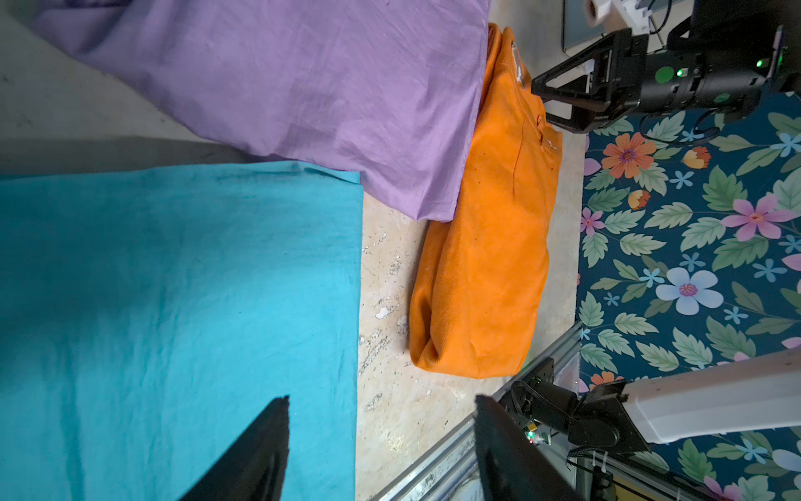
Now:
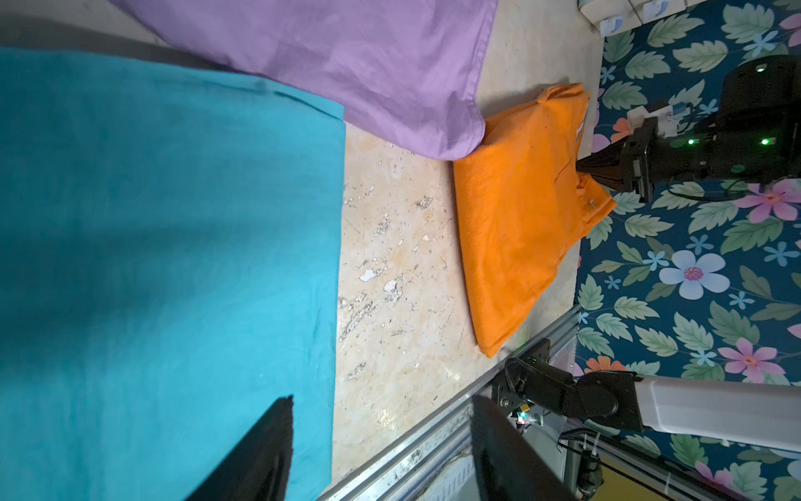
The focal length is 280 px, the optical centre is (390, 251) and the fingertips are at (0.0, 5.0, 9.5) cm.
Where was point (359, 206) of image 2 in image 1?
[374, 252]
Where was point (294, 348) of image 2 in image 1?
[322, 387]
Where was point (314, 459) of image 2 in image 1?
[340, 488]
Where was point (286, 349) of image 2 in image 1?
[315, 388]
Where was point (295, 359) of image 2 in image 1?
[323, 396]
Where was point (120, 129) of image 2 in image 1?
[193, 221]
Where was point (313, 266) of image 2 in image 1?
[338, 313]
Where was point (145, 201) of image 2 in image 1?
[211, 276]
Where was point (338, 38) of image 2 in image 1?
[343, 118]
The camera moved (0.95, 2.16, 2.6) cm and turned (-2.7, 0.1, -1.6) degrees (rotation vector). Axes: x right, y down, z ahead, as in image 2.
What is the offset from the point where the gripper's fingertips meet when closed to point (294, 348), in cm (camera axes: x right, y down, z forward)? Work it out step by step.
Same point in image 1: (322, 387)
Lens distortion: small
Without the rotation = (322, 387) rotated by (2.7, -0.1, 1.6) degrees = (319, 369)
Shift in x = 319 - 294 = 25 px
Pixels from centre = 319 - 390 = -71 px
Depth = (focal length * move right - pixels from centre * move ahead) / shift = (280 * 0.95 - (-71) * 2.6) / 25 = (266 - (-184.6)) / 25 = 450.6 / 25 = 18.0 cm
Right of the camera ~ -6.2 cm
Down from the camera ~ 5.9 cm
Offset = (right, down, depth) - fingertips = (-6.2, 5.9, 18.0) - (0.0, 5.0, 9.5) = (-6.2, 0.9, 8.5) cm
Between the fingers? no
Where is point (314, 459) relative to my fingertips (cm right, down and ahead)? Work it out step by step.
Same point in image 1: (340, 488)
Lens distortion: small
Without the rotation = (340, 488) rotated by (2.7, -0.1, 1.6) degrees = (335, 465)
Shift in x = 335 - 314 = 21 px
Pixels from centre = 335 - 390 = -55 px
Depth = (focal length * move right - pixels from centre * move ahead) / shift = (280 * 0.95 - (-55) * 2.6) / 21 = (266 - (-143)) / 21 = 409 / 21 = 19.5 cm
Right of the camera ~ -5.3 cm
Down from the camera ~ 13.6 cm
Offset = (right, down, depth) - fingertips = (-5.3, 13.6, 19.5) - (0.0, 5.0, 9.5) = (-5.3, 8.6, 10.0) cm
Between the fingers? no
